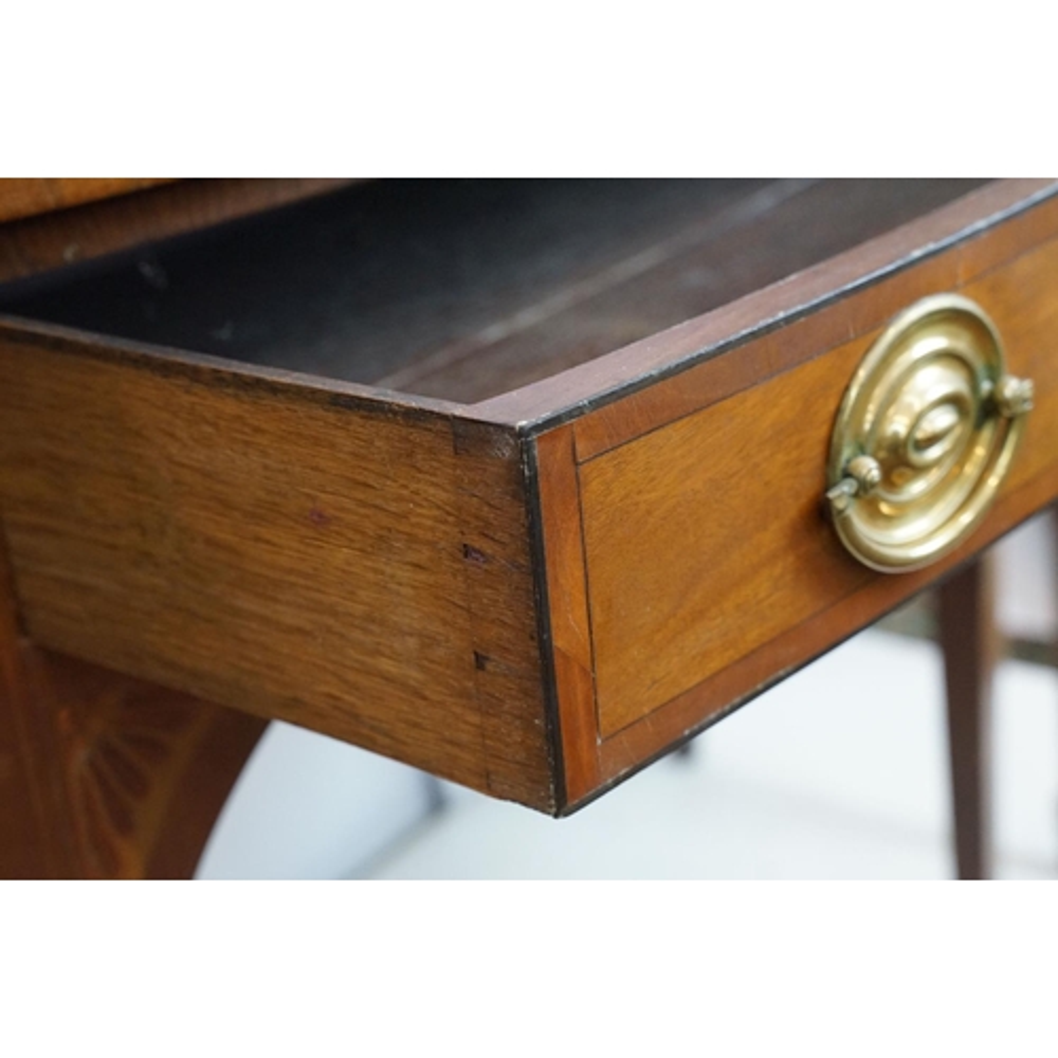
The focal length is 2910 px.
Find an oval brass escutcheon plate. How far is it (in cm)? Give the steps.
Pixel: (923, 434)
Opposite edges: (879, 568), (970, 301)
Size in the image = √((970 − 879)² + (568 − 301)²) = 282 px
Physical size ≈ 5.6 cm
Distance from the camera = focal length × physical size ÷ size in the image = 2910 × 5.6 ÷ 282 = 57.8 cm
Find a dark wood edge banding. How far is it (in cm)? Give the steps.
Pixel: (566, 612)
Opposite edges: (557, 430), (578, 798)
Size in the image = √((578 − 557)² + (798 − 430)²) = 369 px
Physical size ≈ 6.4 cm
Distance from the camera = focal length × physical size ÷ size in the image = 2910 × 6.4 ÷ 369 = 50.5 cm
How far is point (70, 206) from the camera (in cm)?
59.1
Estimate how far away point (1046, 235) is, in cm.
60.8
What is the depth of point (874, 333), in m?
0.563
